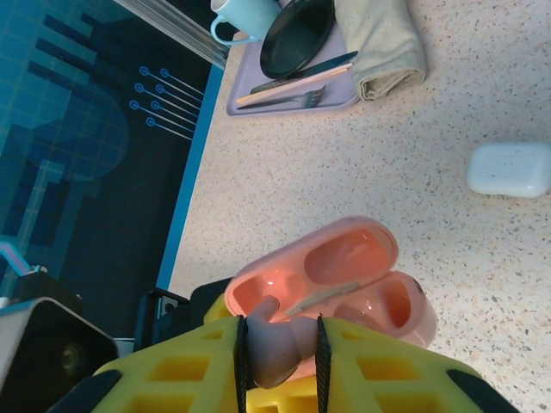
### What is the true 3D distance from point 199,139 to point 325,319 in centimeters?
About 68.2 cm

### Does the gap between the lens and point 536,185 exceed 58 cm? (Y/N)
N

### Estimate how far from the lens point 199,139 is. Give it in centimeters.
About 72.0 cm

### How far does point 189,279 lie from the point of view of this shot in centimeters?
About 58.7 cm

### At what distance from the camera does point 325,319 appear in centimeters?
About 8.6 cm

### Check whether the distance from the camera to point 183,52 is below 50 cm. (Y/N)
N

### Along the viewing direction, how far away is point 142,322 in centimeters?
About 15.6 cm

